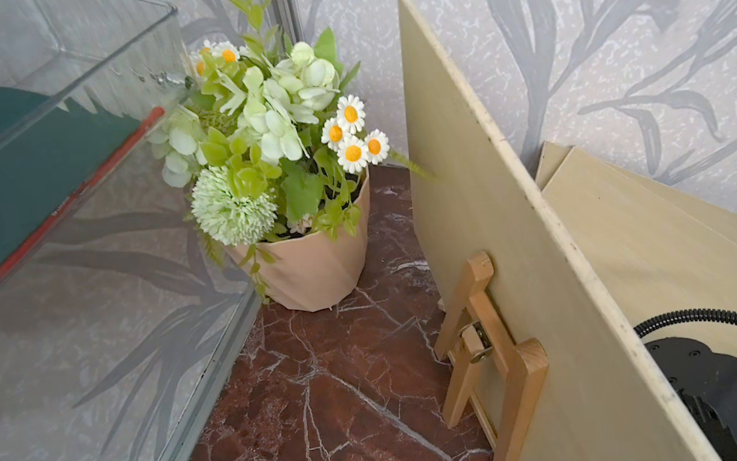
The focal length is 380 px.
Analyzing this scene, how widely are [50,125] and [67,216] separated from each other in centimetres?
4.9

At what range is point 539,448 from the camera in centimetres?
26.7

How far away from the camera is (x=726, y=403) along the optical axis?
0.183m

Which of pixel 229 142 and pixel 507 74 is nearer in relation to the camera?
pixel 229 142

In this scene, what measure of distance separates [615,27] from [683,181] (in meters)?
0.284

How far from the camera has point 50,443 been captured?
375 millimetres

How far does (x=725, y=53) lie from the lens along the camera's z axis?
1.505 ft

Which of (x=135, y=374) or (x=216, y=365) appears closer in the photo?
(x=135, y=374)

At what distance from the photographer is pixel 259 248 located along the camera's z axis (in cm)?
39.5

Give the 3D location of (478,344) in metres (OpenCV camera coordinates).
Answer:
(0.087, 0.084, 0.286)

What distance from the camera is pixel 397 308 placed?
541 millimetres

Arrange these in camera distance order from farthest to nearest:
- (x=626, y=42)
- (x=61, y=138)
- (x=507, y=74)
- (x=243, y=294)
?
(x=243, y=294)
(x=507, y=74)
(x=626, y=42)
(x=61, y=138)

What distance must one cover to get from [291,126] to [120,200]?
224 millimetres

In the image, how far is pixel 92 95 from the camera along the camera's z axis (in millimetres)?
240

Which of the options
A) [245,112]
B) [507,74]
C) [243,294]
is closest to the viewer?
[245,112]

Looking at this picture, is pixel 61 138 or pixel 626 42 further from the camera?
pixel 626 42

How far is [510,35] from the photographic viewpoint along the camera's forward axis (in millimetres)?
534

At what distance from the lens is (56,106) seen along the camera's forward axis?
8.75 inches

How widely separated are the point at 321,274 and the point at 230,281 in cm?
20.5

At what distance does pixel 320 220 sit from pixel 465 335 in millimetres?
175

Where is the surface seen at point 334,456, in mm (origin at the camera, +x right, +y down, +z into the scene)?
(-39, 249, 434)

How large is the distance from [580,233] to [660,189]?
20.1cm

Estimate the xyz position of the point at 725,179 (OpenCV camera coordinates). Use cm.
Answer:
(57.5, -7.8, 56.2)
